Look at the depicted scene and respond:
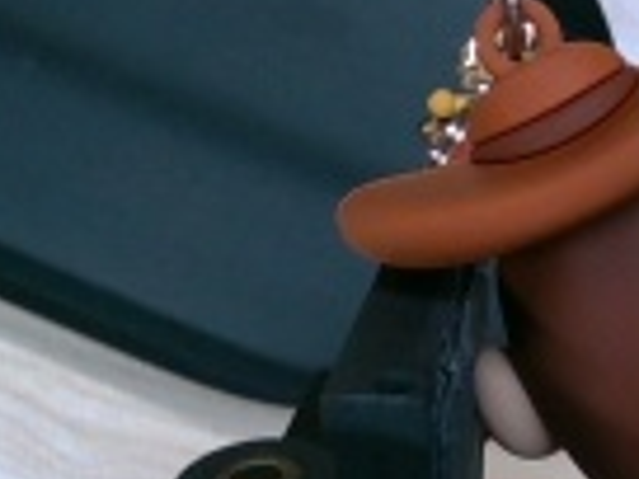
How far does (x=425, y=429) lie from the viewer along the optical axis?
0.073m

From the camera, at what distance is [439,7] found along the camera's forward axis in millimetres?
298

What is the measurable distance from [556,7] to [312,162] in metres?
0.083

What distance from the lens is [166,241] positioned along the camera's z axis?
0.988 feet

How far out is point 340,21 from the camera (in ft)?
0.988

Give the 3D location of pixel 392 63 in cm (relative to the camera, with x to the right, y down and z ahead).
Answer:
(2.2, -5.0, 29.8)

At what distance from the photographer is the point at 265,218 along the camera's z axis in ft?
0.978

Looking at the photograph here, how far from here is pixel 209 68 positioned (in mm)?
305

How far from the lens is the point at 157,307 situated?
0.984 feet

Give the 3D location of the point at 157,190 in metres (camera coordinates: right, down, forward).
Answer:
(-0.042, -0.013, 0.303)

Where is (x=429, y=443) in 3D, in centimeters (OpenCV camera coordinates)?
(0.8, 1.5, 7.3)

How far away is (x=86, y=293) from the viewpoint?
303mm

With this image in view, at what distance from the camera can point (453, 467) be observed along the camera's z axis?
0.258ft
